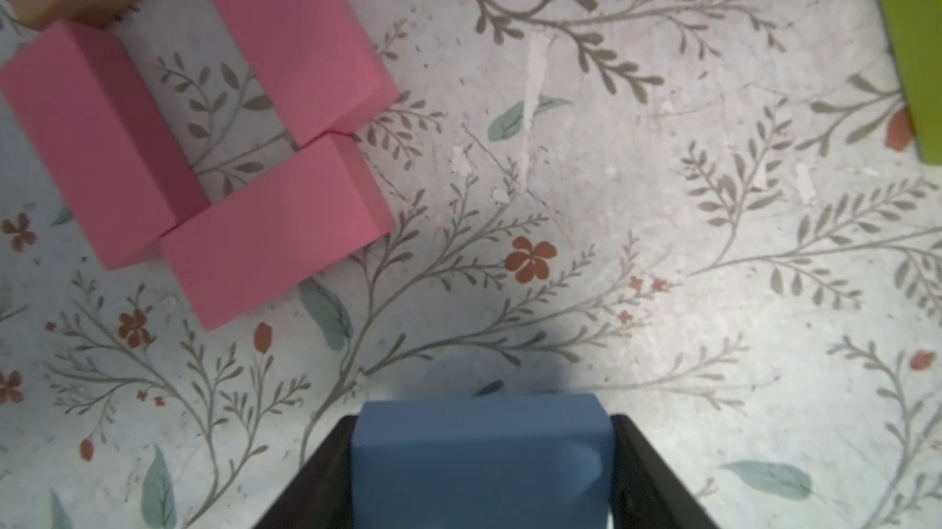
(1) Measure longest side of the pink block located at (269, 209).
A: 19 millimetres
B: 62 millimetres
C: 10 millimetres
D: 34 millimetres
Solution: B
(2) How wide is the pink block located at (269, 209) from the gripper's point of view in millimeters? A rough figure will do.
Solution: 29 millimetres.
(3) In this picture, how far from the camera is the desk located at (585, 176)?
A: 154 millimetres
B: 312 millimetres
C: 220 millimetres
D: 109 millimetres
Solution: D
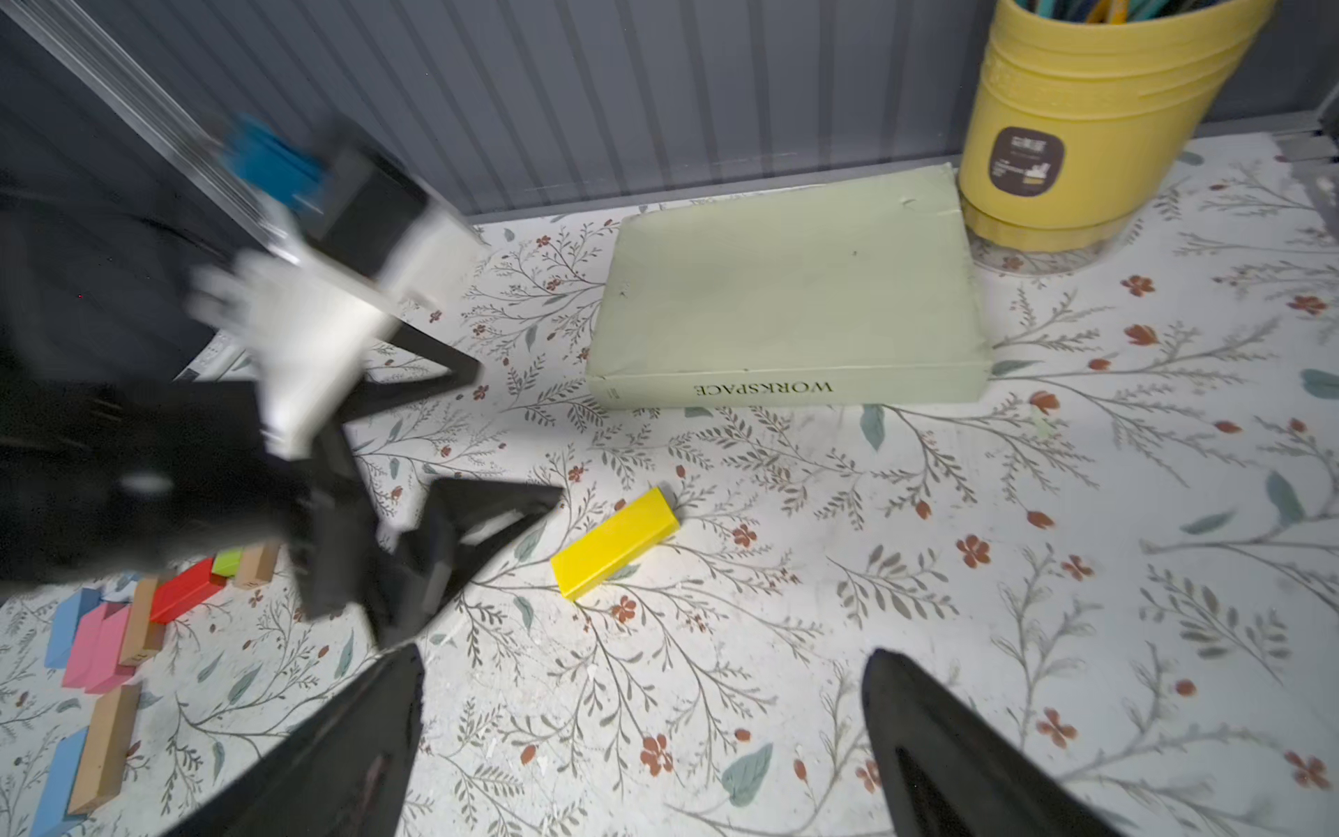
(4) Measure longest side of the pale green book located at (789, 289).
A: 95 millimetres
B: 161 millimetres
C: 56 millimetres
D: 271 millimetres
Solution: D
(5) In this picture, how far from the camera is the pale green book located at (789, 289)?
A: 214 millimetres
B: 346 millimetres
C: 560 millimetres
D: 905 millimetres
Solution: B
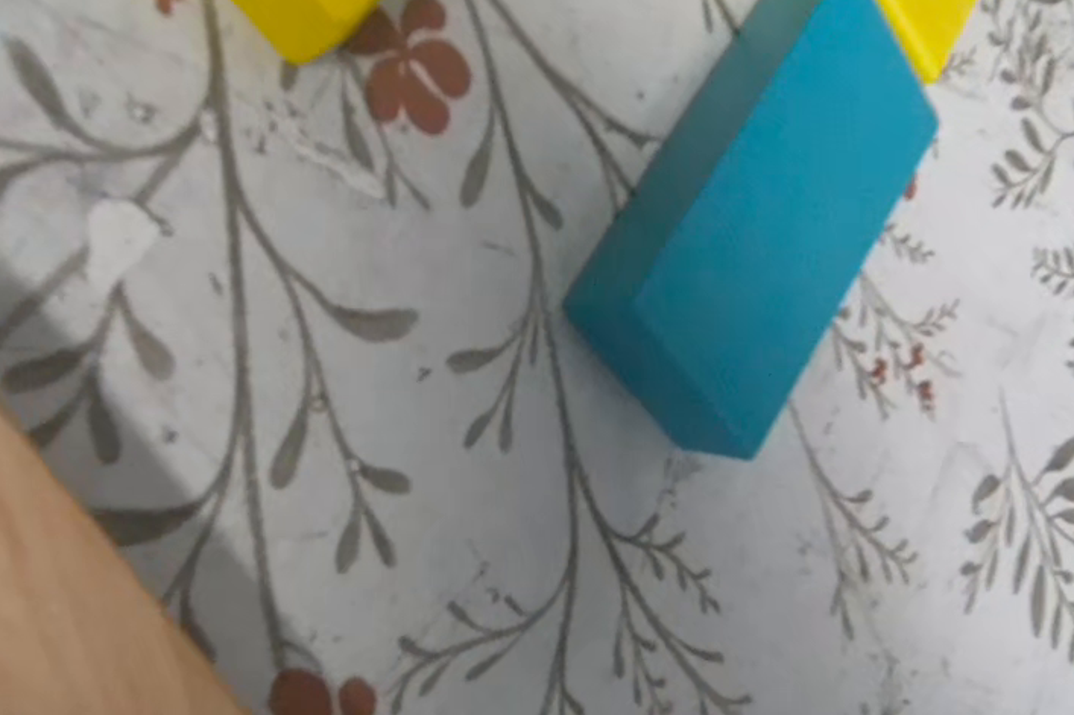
(6) Measure longest side of the teal block located at (751, 198).
A: 116 millimetres
B: 63 millimetres
C: 34 millimetres
Solution: B
(7) In this picture, how far from the camera is the teal block located at (751, 198)?
A: 133 millimetres
B: 280 millimetres
C: 63 millimetres
Solution: A
